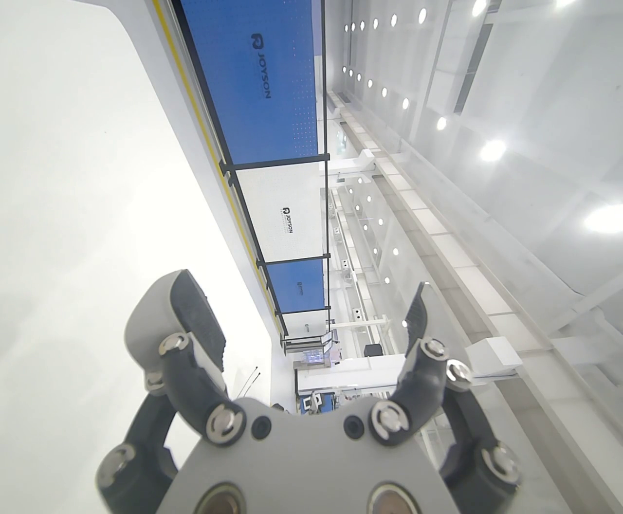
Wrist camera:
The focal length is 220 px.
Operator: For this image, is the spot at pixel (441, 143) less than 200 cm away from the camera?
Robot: no
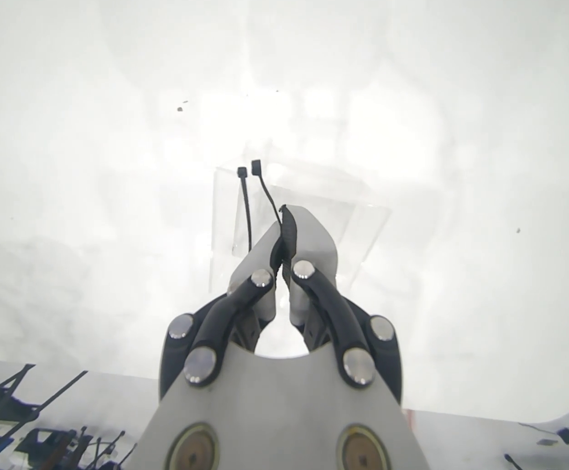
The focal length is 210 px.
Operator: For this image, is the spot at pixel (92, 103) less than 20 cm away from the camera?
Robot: yes
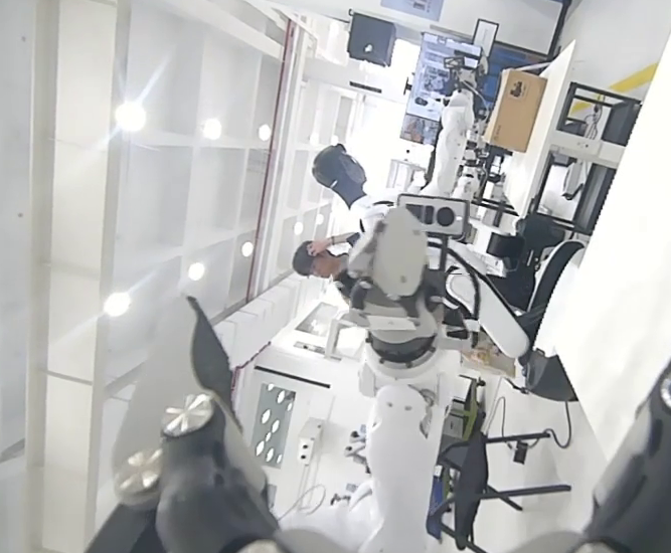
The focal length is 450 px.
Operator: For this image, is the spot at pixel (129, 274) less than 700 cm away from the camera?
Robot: yes
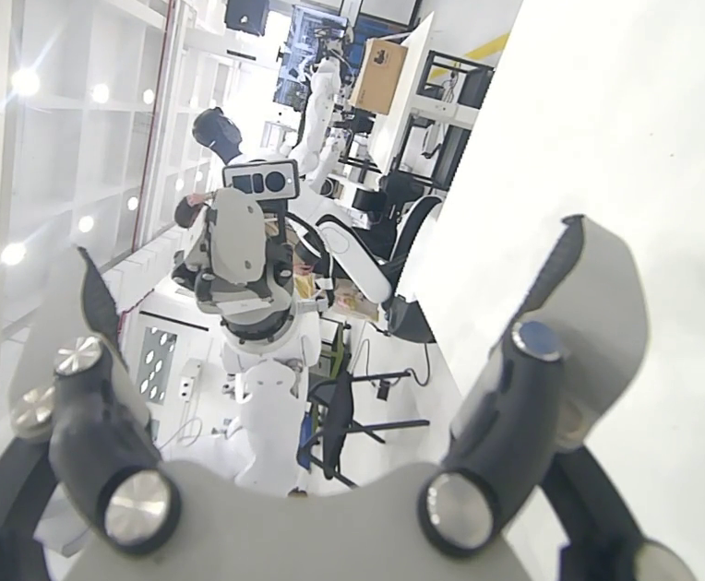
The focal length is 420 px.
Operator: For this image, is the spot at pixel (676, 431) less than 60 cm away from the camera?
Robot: yes
